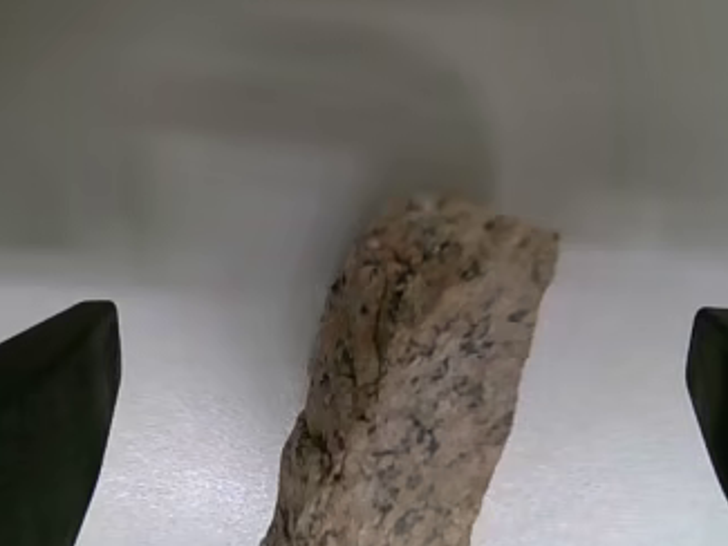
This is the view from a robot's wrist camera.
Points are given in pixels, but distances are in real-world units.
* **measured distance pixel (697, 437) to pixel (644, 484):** 1.1cm
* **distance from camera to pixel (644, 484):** 14.2cm
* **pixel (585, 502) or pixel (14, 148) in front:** pixel (14, 148)
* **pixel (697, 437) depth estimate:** 14.0cm
